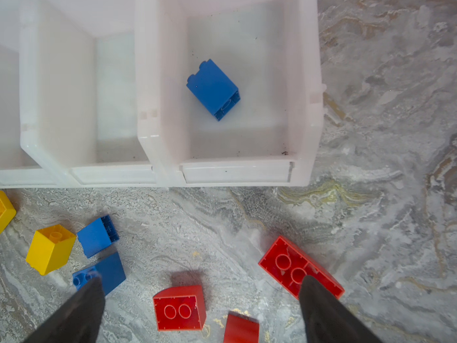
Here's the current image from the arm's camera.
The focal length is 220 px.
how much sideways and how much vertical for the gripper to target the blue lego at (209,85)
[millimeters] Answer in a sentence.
Shift it 12 millimetres right and 55 millimetres up.
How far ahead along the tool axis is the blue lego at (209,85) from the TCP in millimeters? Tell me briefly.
149 millimetres.
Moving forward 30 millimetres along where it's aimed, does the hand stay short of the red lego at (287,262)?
yes
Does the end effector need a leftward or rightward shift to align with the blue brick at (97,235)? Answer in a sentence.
For the blue brick at (97,235), it's left.
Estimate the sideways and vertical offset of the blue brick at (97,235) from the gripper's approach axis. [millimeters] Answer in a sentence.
It's 116 millimetres left and 99 millimetres down in the gripper's frame.
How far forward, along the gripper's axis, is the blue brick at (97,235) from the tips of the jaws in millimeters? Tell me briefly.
134 millimetres from the fingertips.
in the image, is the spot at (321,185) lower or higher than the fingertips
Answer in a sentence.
In the image, the spot at (321,185) appears higher than the fingertips.
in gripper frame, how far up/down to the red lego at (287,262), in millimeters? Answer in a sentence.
The up/down move of the end effector in its own frame that lines it up with the red lego at (287,262) is 77 millimetres down.
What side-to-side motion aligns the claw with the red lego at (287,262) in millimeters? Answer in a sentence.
I'd say 80 millimetres right.
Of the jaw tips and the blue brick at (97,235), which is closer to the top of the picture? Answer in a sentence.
The blue brick at (97,235) is nearer the top of the picture than the jaw tips.
